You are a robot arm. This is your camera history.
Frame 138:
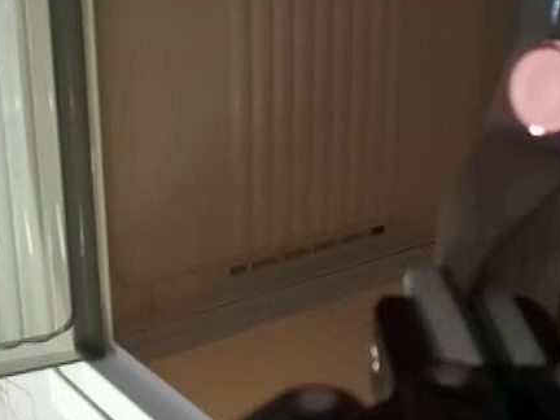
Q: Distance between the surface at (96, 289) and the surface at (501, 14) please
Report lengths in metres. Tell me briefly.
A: Approximately 0.26 m.
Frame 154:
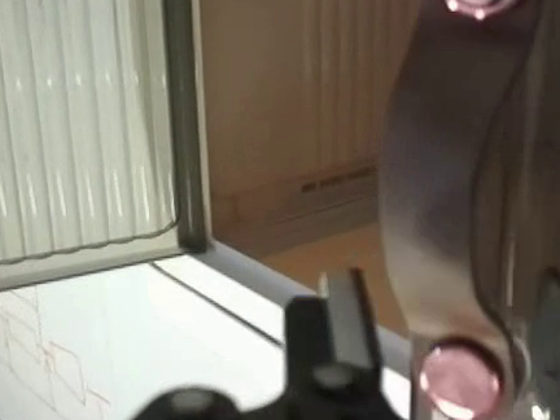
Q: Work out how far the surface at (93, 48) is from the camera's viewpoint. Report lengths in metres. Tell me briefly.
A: Close to 0.37 m.
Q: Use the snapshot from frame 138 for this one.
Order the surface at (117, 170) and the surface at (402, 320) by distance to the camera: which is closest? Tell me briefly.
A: the surface at (402, 320)
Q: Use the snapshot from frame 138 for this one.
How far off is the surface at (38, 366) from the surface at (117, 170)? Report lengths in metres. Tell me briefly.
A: Approximately 0.09 m.
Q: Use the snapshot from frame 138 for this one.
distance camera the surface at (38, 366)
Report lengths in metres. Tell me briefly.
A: Roughly 0.35 m from the viewpoint.
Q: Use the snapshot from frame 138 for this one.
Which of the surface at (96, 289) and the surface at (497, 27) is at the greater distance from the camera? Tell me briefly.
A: Looks like the surface at (497, 27).
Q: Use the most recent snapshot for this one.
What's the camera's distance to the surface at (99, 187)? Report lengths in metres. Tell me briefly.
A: That's 0.39 m.
